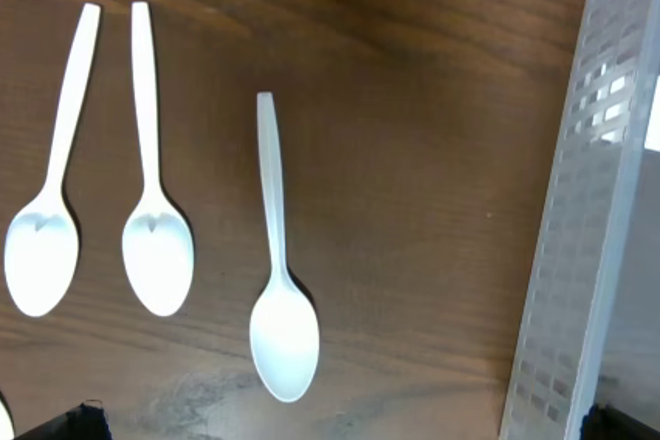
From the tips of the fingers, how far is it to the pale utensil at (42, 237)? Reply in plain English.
The distance separating the pale utensil at (42, 237) from the fingertips is 237 mm.
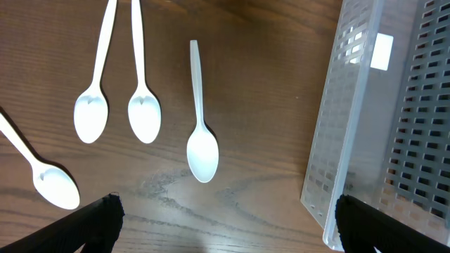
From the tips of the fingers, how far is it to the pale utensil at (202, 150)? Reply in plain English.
The distance separating the pale utensil at (202, 150) from the fingertips is 187 mm.
